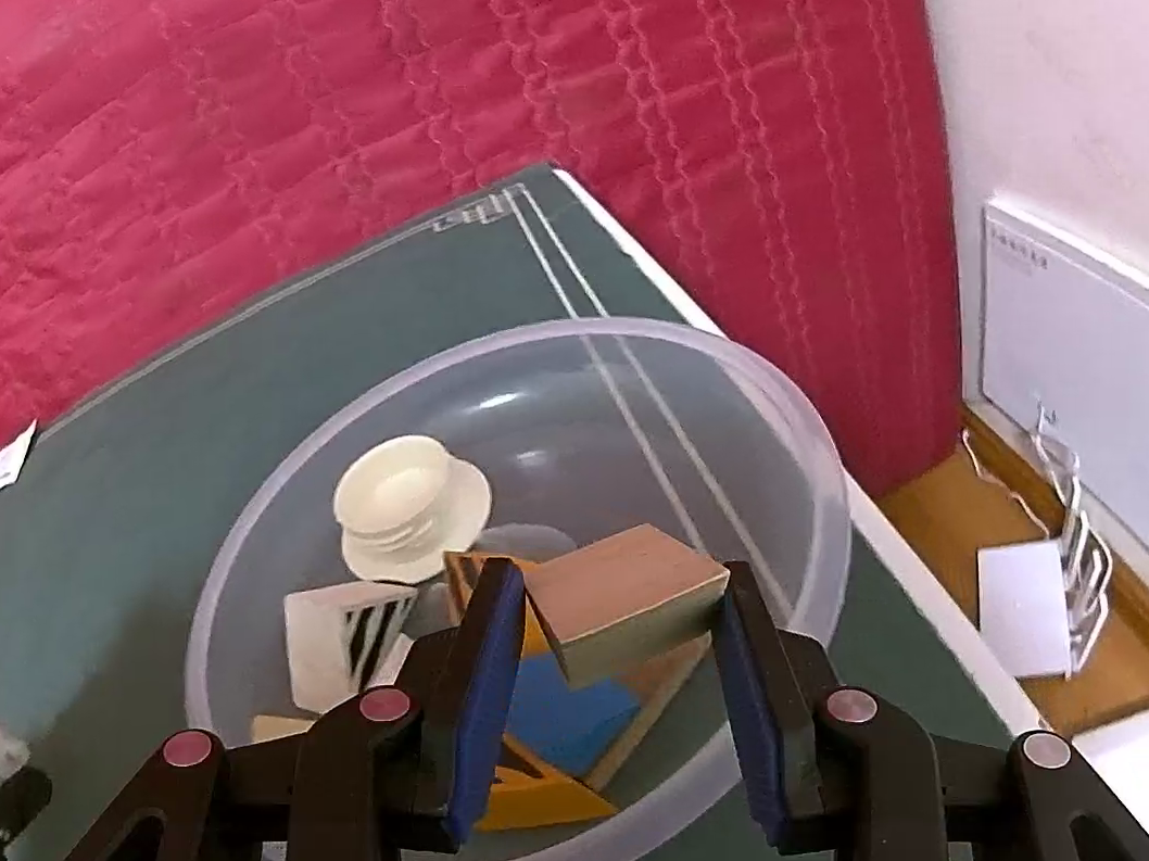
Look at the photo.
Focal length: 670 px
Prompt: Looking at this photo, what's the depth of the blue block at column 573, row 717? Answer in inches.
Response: 5.8

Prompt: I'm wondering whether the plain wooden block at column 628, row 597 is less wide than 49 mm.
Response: yes

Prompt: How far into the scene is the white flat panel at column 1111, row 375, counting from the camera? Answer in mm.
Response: 625

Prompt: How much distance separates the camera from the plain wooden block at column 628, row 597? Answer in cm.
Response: 10.8

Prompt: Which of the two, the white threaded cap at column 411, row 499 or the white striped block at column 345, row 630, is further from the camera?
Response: white threaded cap

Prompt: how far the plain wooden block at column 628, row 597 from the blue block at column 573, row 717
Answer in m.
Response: 0.058

